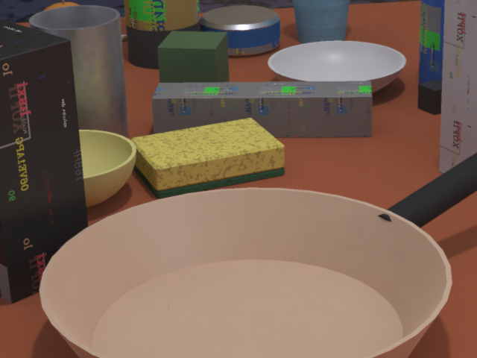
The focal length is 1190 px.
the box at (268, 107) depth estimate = 100.5 cm
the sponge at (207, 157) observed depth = 91.1 cm
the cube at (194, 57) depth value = 108.3 cm
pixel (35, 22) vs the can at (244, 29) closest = pixel (35, 22)
